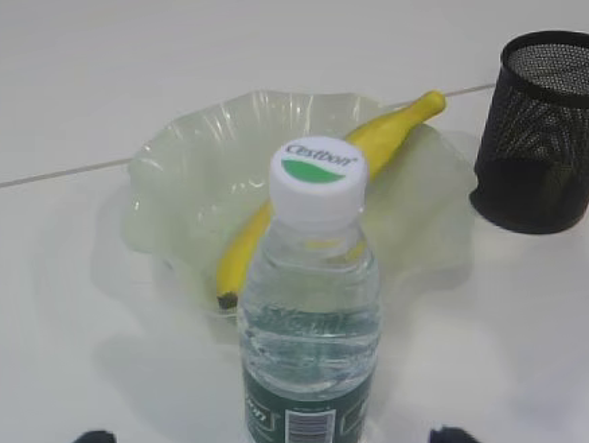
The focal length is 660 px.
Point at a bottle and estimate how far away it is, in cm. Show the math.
Position in the image: (308, 302)
Edge pixels: (238, 316), (379, 316)
Size in the image = 379 − 238 = 141 px
Physical size ≈ 5.6 cm
Distance from the camera = focal length × physical size ÷ size in the image = 660 × 5.6 ÷ 141 = 26.2 cm
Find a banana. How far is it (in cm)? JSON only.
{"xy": [383, 133], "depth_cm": 43.0}
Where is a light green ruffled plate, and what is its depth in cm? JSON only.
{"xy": [201, 175], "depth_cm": 45.5}
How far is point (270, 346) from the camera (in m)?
0.253
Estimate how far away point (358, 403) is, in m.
0.282
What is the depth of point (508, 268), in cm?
42.8
